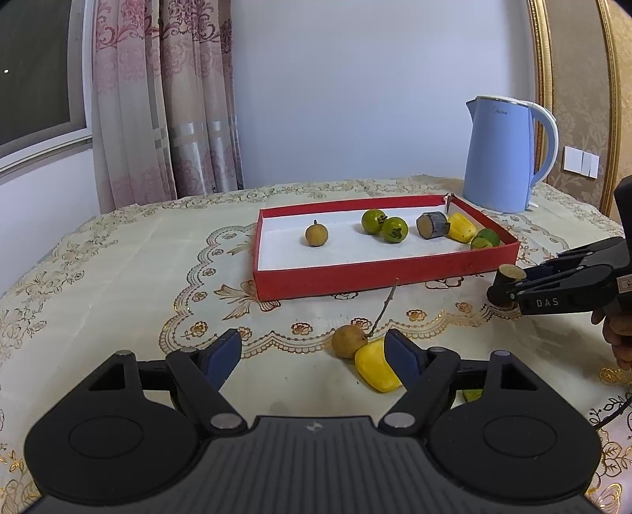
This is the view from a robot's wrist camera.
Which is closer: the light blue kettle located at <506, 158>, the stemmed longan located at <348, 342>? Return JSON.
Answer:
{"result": "stemmed longan"}
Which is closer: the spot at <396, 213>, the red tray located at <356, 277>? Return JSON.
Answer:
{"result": "red tray located at <356, 277>"}
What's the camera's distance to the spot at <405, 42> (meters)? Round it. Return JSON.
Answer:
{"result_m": 0.88}
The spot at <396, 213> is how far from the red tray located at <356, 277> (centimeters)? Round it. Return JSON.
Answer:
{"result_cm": 21}
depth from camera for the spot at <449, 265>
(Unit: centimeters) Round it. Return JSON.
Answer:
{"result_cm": 29}
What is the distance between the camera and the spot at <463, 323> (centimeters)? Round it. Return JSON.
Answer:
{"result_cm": 24}
